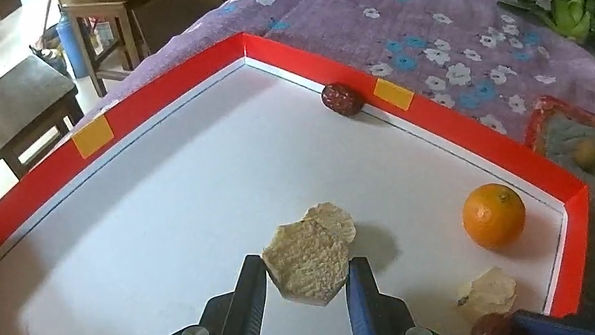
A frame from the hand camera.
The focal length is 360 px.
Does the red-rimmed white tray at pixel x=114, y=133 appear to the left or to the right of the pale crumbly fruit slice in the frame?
Left.
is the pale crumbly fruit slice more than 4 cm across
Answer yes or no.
No.
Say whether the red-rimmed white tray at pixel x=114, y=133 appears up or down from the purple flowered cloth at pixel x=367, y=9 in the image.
Down.
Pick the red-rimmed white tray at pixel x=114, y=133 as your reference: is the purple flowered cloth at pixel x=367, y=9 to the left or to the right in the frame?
Right.
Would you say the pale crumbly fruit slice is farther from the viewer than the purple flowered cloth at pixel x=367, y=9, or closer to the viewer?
Closer.
